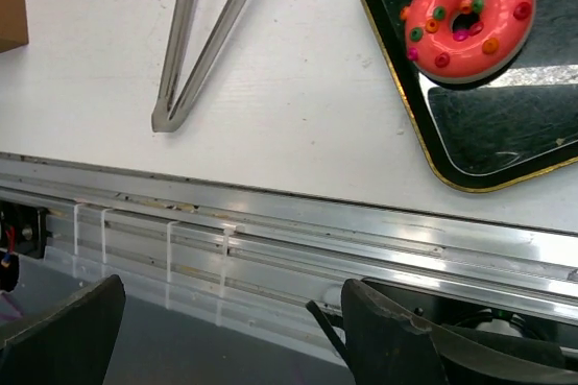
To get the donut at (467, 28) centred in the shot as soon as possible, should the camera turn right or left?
right
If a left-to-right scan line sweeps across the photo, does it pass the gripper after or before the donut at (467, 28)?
before
